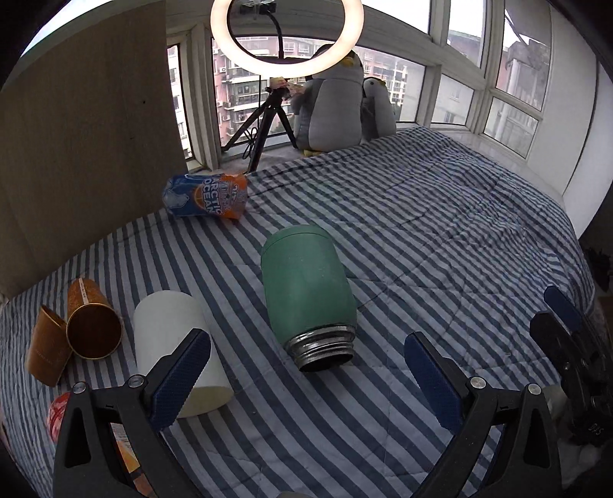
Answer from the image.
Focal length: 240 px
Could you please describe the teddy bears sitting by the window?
The plush toys by the window are penguins rather than teddy bears.
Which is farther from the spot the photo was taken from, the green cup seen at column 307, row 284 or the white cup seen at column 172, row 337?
the green cup
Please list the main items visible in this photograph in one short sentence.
The photograph shows a green container with a metallic rim, a white cup, two brown cups, a blue and orange package, penguin plush toys, a tripod and a ring light.
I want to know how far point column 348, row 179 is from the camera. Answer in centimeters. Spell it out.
forty-three centimetres
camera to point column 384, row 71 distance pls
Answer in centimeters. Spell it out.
fifty-nine centimetres
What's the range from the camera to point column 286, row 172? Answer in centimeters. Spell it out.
forty-three centimetres
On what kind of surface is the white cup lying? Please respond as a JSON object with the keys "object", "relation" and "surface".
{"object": "white cup", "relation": "on", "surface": "striped fabric"}
